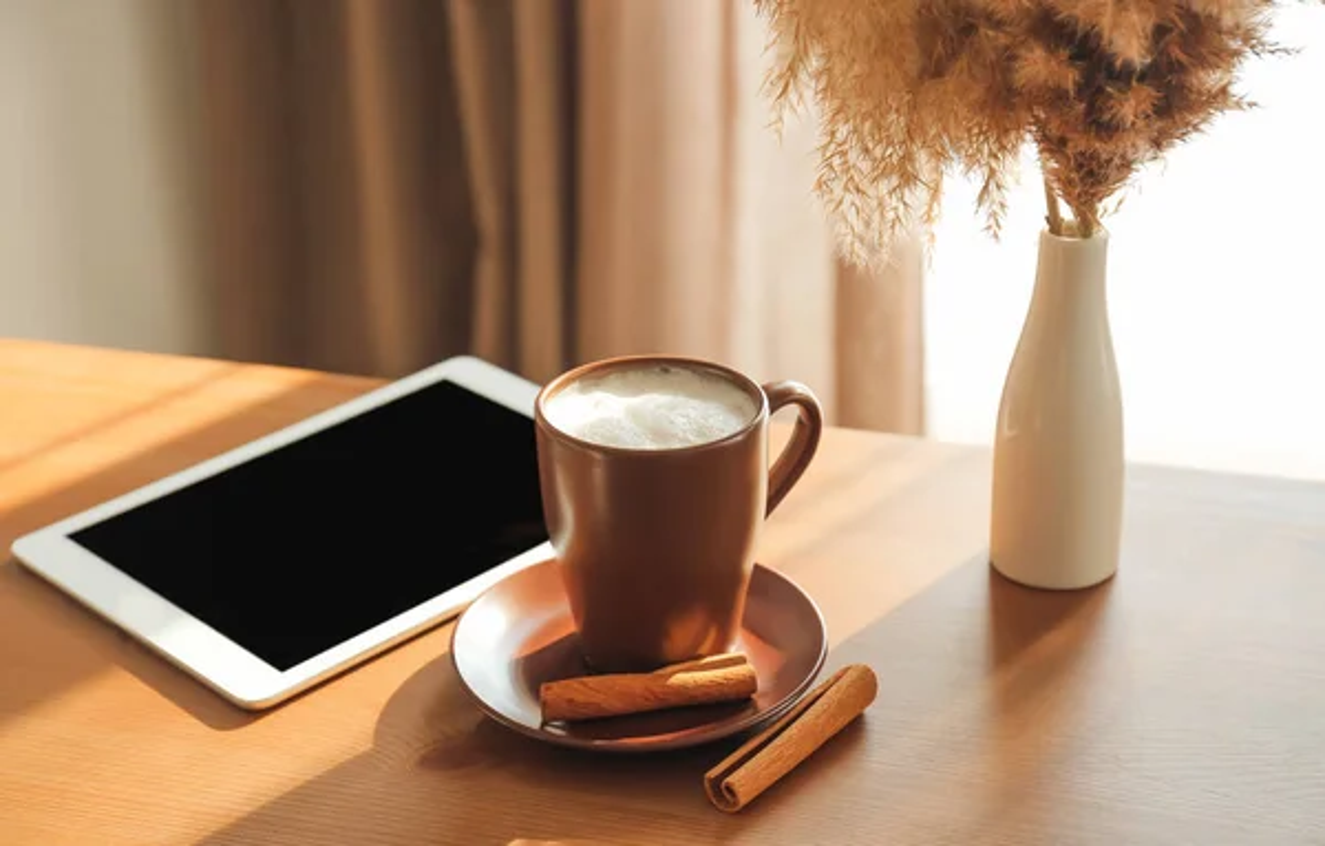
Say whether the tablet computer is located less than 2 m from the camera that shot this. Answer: yes
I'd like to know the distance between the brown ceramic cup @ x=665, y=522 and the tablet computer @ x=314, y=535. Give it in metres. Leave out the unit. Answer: 0.219
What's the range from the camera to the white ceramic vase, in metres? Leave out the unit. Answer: 0.981
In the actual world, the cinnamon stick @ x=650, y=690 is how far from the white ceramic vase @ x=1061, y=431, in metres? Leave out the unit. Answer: 0.198
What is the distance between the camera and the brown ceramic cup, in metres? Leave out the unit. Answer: 0.899
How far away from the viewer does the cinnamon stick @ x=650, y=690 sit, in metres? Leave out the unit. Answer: 0.918
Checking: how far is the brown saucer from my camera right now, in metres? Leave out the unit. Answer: 0.965
